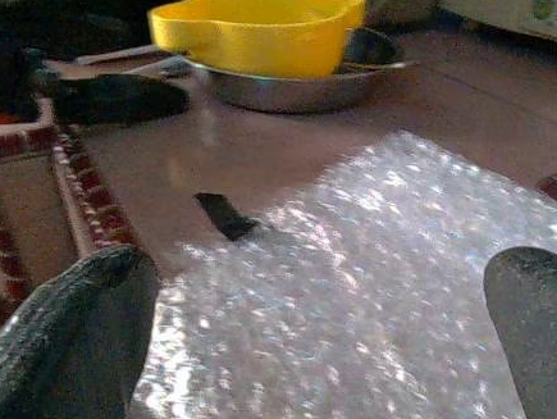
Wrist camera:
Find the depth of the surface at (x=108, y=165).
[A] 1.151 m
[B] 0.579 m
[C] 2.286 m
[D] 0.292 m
[D] 0.292 m
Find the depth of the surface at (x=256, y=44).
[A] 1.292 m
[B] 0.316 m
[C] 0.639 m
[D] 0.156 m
[B] 0.316 m
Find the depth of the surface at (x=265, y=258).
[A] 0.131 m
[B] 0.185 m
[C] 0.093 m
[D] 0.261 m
[B] 0.185 m
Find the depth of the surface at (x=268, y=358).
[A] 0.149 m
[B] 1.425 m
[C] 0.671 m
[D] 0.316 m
[A] 0.149 m
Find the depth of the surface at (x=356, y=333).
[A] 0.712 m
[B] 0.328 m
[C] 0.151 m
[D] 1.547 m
[C] 0.151 m
